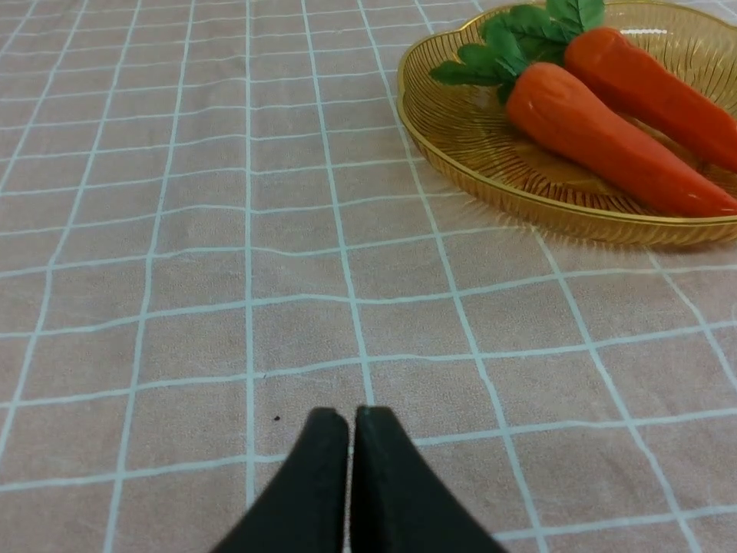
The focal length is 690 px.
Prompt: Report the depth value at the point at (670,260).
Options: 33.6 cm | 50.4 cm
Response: 33.6 cm

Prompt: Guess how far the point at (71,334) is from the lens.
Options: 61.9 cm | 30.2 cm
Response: 30.2 cm

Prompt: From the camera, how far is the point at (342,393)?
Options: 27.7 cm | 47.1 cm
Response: 27.7 cm

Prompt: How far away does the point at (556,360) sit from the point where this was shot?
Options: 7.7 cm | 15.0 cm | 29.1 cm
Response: 29.1 cm

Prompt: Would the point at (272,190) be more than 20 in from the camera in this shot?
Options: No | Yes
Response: No

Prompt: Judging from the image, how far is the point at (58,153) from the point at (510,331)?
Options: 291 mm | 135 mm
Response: 291 mm

